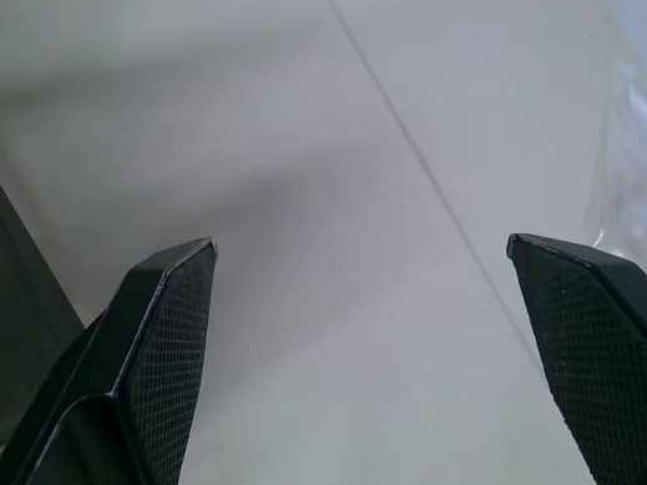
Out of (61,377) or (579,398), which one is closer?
(61,377)

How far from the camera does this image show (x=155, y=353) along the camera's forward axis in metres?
0.065

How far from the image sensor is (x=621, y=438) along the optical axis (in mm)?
69

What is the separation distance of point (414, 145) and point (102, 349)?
0.298m

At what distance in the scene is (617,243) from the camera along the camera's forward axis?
0.436 m

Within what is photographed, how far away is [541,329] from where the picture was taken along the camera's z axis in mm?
92

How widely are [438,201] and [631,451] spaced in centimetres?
27.1

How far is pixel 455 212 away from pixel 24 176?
0.843ft

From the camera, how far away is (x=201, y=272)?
89 millimetres

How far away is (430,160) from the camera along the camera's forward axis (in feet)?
1.112

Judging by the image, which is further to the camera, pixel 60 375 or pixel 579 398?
pixel 579 398

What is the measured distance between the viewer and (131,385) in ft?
0.192

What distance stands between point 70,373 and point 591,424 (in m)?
0.073

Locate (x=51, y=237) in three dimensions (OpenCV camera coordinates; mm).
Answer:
(-102, -2, 178)

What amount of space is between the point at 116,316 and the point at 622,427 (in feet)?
0.228

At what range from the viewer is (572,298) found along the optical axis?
3.15 inches

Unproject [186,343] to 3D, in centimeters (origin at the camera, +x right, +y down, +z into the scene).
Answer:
(-2.2, 1.6, 8.0)

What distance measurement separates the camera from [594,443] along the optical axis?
0.248 ft

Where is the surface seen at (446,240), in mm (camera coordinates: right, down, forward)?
(79, -2, 321)

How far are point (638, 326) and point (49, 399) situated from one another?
7.3 cm
